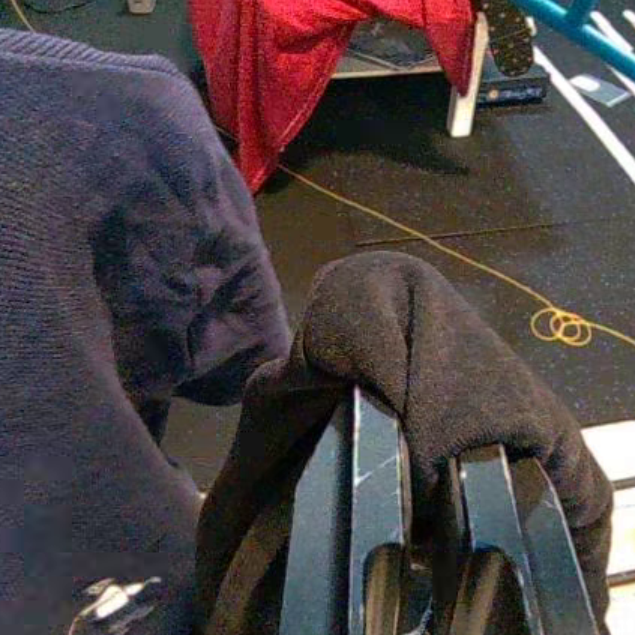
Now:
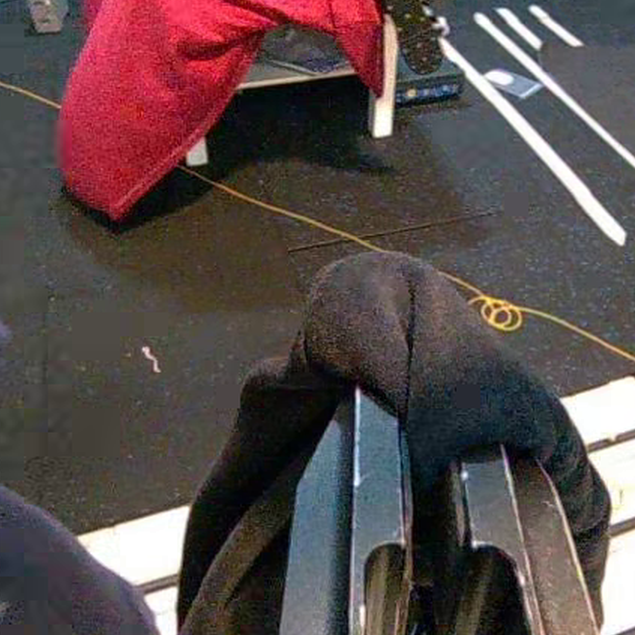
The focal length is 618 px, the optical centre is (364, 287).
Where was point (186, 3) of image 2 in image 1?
out of view
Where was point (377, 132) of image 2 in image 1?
[455, 132]
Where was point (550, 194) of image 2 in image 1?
[631, 208]
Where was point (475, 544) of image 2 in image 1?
on the gripper
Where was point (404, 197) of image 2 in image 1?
[478, 200]
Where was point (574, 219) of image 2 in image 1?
out of view
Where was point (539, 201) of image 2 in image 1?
[619, 215]
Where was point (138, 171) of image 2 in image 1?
hidden
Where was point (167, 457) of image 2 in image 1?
[226, 438]
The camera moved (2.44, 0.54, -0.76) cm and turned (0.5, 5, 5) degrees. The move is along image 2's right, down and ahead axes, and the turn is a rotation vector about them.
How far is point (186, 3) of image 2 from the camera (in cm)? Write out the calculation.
In image 1: out of view, so can't triangulate
Depth by eye ≈ 96.2 cm
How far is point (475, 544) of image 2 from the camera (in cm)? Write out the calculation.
In image 1: it moves with the camera, so can't triangulate
Depth by eye ≈ 6.5 cm
